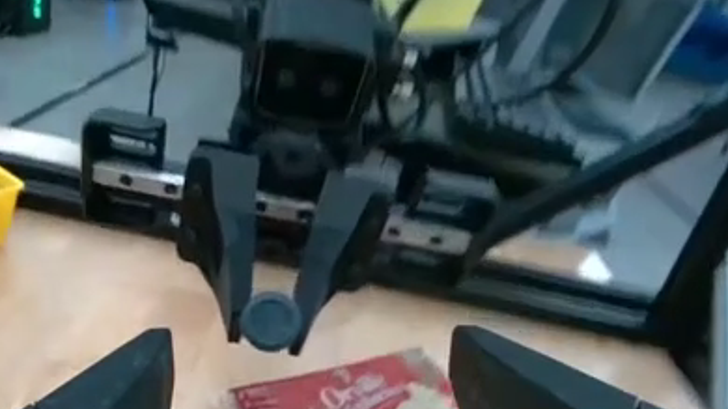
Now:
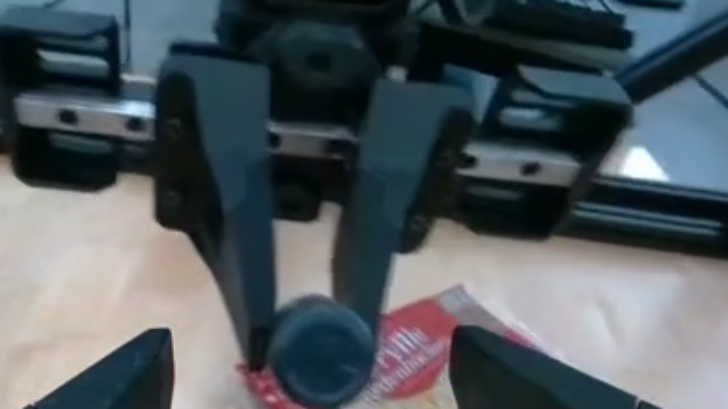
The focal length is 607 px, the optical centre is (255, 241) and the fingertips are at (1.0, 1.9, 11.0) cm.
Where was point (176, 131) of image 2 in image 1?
[196, 193]
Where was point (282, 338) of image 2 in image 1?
[247, 309]
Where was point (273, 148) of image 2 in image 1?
[260, 211]
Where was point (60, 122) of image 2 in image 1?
[120, 182]
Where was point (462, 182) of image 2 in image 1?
[393, 247]
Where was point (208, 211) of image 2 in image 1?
[213, 247]
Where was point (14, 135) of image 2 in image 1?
[88, 188]
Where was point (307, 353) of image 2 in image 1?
[260, 316]
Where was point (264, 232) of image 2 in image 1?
[248, 261]
